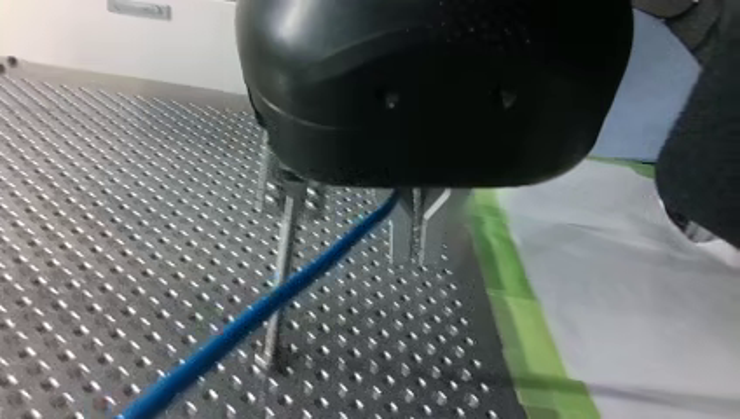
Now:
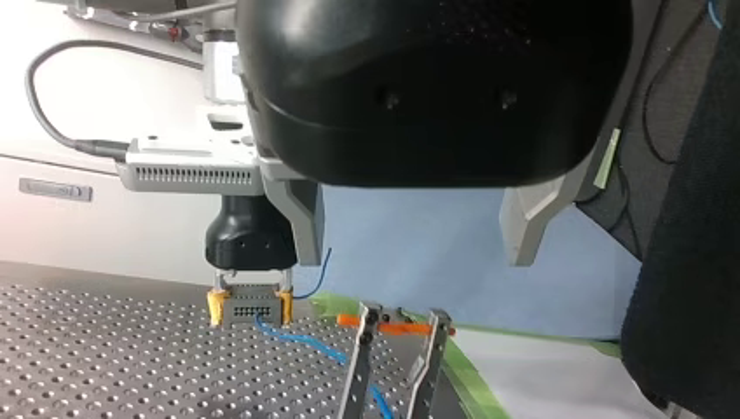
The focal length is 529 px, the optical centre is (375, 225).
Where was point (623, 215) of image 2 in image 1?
[711, 33]
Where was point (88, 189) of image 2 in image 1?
[166, 8]
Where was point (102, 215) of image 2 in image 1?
[180, 32]
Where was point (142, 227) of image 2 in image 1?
[217, 45]
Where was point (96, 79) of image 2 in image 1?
out of view
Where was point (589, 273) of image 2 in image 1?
[652, 96]
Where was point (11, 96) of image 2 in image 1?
out of view
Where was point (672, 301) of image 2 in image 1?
[714, 122]
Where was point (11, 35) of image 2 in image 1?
out of view
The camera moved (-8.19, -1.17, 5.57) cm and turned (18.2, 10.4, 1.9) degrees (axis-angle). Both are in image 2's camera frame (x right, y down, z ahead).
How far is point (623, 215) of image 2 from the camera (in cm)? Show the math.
In image 1: (711, 33)
Lens distortion: small
With the camera's turn undone = (711, 33) rotated by (-18.2, -10.4, -1.9) degrees = (571, 210)
Parallax in x = 571 − 623 = -52 px
Pixels from centre = 571 − 375 = 196 px
Depth = (focal length × move right − pixels from centre × move ahead) ÷ parallax = (529 × (-8.19) − 196 × 5.57) ÷ (-52) = (-4332.51 − 1091.72) ÷ (-52) = -5424.23 ÷ (-52) = 104.3 cm
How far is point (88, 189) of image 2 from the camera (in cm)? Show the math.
In image 1: (166, 8)
Lens distortion: small
With the camera's turn undone = (166, 8) rotated by (-18.2, -10.4, -1.9) degrees = (61, 185)
Parallax in x = 61 − 88 = -27 px
Pixels from centre = 61 − 375 = -314 px
Depth = (focal length × move right − pixels from centre × move ahead) ÷ parallax = (529 × (-8.19) − (-314) × 5.57) ÷ (-27) = (-4332.51 − (-1748.98)) ÷ (-27) = -2583.53 ÷ (-27) = 95.7 cm
